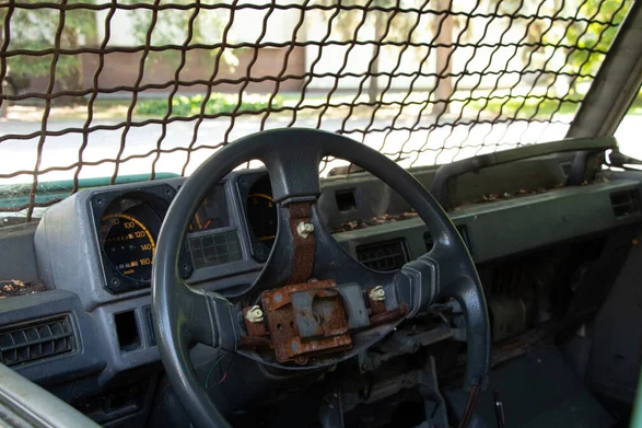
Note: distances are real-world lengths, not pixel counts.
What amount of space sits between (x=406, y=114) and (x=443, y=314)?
4.38ft

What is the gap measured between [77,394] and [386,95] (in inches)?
69.4

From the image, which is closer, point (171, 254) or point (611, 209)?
point (171, 254)

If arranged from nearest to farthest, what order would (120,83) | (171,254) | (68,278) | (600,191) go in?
(171,254) → (68,278) → (120,83) → (600,191)

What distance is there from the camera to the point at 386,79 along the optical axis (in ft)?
10.1

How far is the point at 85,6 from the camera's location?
213cm

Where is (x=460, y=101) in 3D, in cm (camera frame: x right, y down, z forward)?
(61, -49, 341)

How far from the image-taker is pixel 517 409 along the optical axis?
10.7 ft

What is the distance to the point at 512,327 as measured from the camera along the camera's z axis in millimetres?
3386

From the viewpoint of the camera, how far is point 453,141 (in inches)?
138

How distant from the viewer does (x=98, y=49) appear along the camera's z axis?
7.23 feet

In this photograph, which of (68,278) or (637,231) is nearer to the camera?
(68,278)

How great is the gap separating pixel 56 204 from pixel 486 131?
2.16 meters

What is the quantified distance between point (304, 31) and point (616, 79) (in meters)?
1.66

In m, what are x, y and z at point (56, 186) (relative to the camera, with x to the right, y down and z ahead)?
(-0.82, -0.08, 2.41)

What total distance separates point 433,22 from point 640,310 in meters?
1.58

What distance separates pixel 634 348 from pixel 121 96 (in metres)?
2.47

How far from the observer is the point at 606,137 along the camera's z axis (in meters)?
3.44

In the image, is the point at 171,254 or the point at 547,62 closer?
the point at 171,254

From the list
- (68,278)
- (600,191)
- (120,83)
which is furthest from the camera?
(600,191)

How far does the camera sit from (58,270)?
2.06 metres

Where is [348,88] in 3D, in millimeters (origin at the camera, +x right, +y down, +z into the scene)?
(121, -557, 3447)

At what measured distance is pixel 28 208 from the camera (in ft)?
7.48
